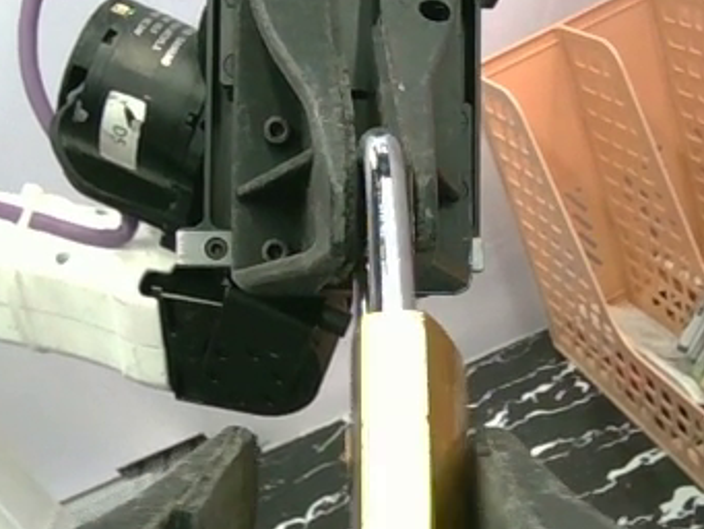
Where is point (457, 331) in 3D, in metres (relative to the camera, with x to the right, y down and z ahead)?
(0.104, 0.067, 0.872)

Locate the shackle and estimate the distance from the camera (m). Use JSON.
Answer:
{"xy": [378, 218], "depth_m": 0.144}

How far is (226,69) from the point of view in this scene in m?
0.23

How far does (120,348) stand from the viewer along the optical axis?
1.207ft

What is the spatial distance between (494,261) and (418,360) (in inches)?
29.27

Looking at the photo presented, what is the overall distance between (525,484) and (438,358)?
2.5 centimetres

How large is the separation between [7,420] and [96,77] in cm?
63.8

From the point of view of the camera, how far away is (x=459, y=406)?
0.425 ft

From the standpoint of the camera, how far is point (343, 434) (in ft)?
2.71

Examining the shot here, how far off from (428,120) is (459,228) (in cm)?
5.5

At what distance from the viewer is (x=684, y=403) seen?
586 millimetres

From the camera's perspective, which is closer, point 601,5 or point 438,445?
point 438,445

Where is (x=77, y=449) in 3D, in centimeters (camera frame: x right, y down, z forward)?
(-27.0, 18.3, 88.7)

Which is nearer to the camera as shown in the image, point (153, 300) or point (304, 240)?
point (304, 240)

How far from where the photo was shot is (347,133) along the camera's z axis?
0.17 metres

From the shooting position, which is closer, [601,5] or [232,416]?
[601,5]

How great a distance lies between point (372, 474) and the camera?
4.56 inches

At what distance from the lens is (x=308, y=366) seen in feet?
1.14
